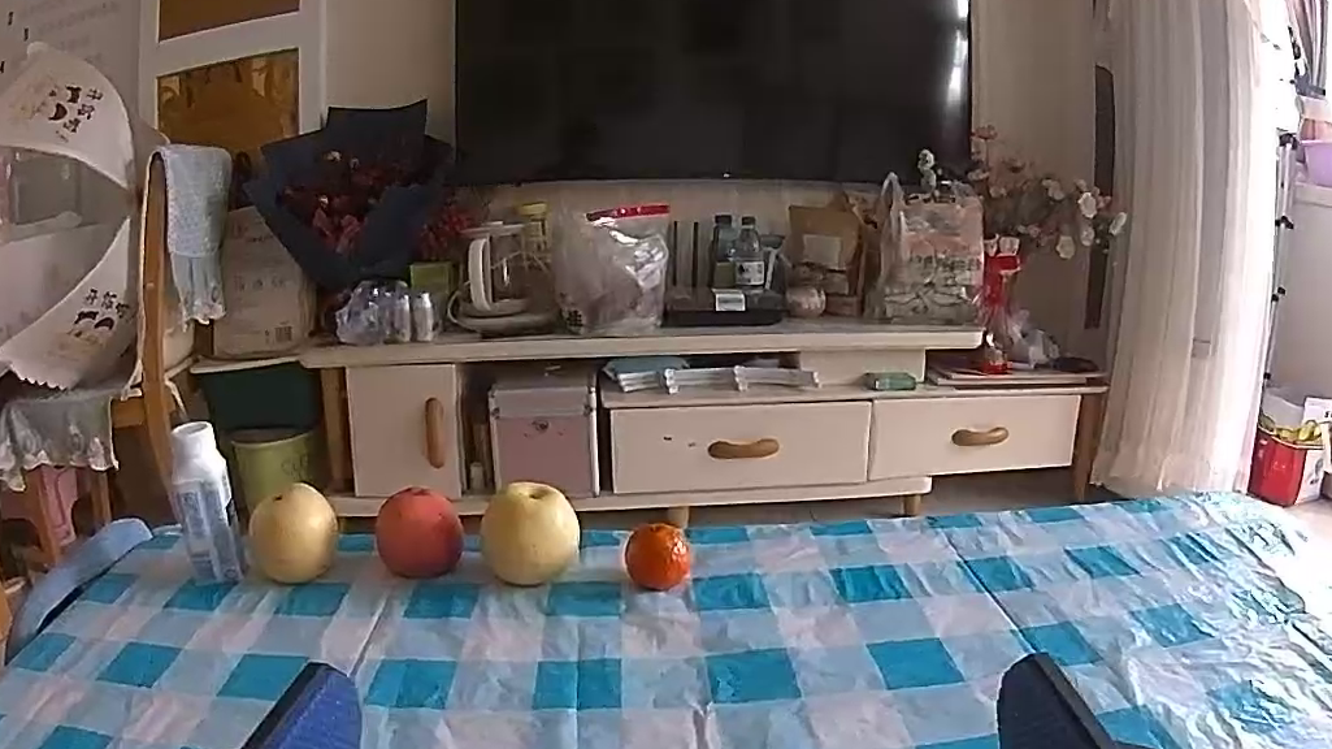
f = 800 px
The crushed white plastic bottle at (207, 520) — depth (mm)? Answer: Close to 584 millimeters.
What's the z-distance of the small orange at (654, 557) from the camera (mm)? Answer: 610 millimeters or so.
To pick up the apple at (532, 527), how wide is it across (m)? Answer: It's about 0.078 meters across.
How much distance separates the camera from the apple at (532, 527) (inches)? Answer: That's 23.8 inches.
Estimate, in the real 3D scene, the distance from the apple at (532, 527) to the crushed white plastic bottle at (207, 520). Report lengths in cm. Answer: About 28.4 centimeters apart.
